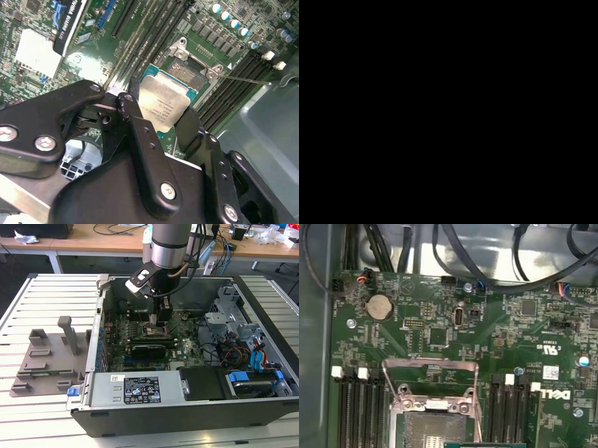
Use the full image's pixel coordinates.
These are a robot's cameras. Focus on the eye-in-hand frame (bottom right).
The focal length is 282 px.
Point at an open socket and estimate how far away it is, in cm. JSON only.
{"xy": [431, 443], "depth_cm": 23.7}
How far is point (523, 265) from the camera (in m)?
0.248
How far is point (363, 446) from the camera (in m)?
0.237
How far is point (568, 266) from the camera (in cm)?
22.6
